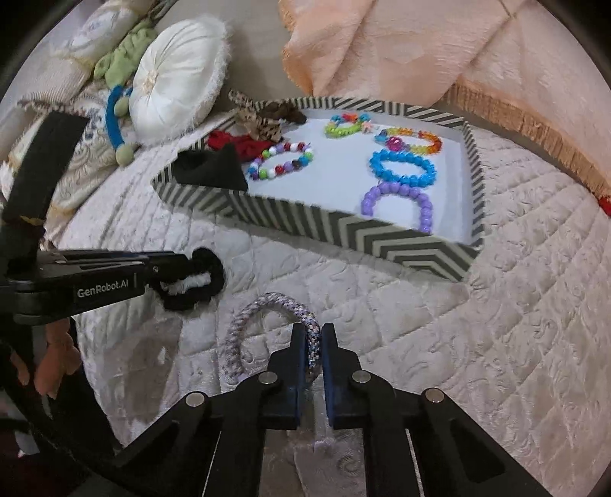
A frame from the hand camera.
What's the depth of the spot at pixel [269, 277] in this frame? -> 0.161 meters
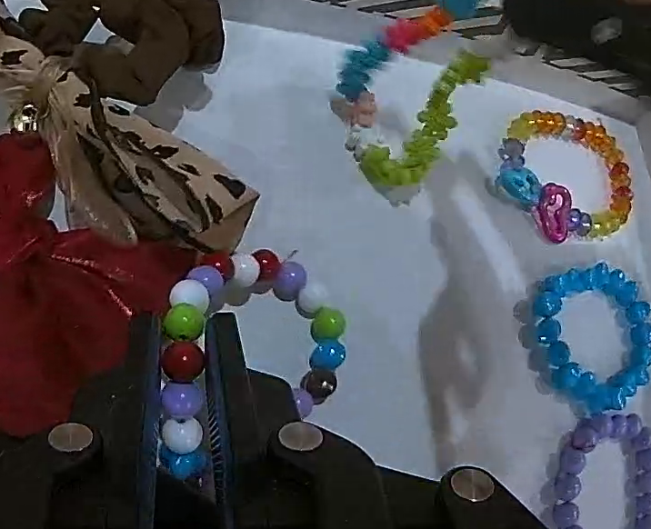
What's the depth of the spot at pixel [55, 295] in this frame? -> 0.128 meters
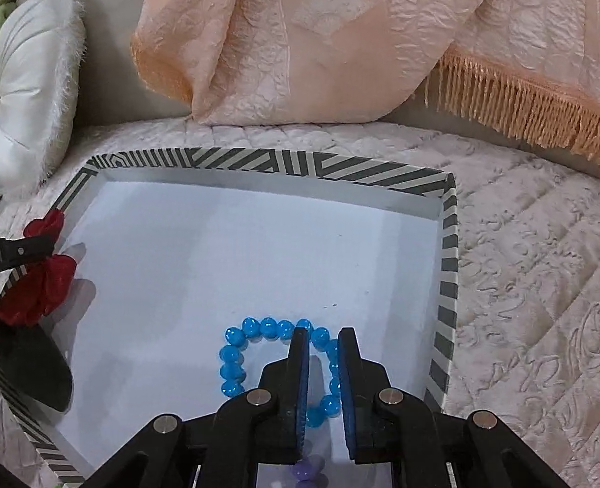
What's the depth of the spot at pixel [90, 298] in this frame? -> 0.189 meters
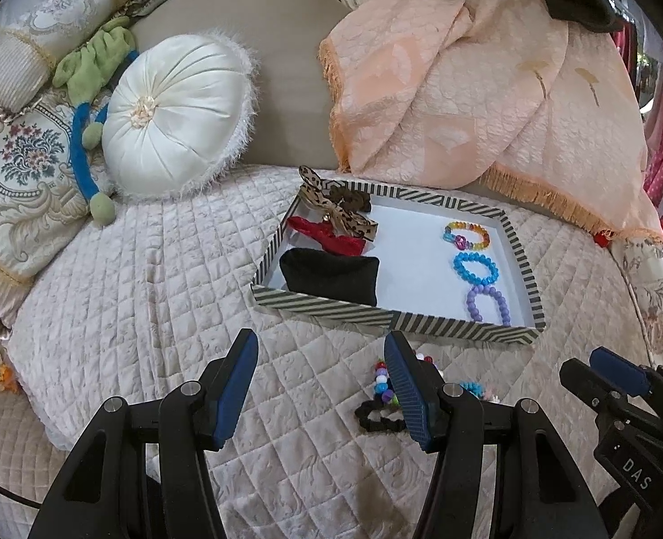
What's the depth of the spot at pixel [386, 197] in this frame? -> 0.418 meters
